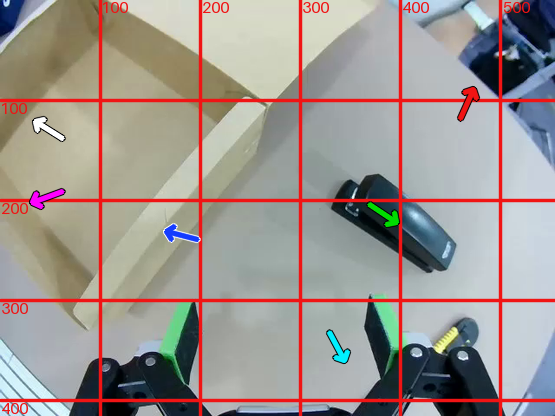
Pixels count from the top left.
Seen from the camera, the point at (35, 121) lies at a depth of 24.8 cm.
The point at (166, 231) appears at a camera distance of 18.8 cm.
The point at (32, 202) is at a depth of 23.6 cm.
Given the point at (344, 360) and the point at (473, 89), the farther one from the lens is the point at (473, 89).
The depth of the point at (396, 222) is 23.6 cm.
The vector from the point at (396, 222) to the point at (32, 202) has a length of 32.7 cm.
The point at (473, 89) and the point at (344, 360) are 36.1 cm apart.
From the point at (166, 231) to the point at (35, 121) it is 22.0 cm.
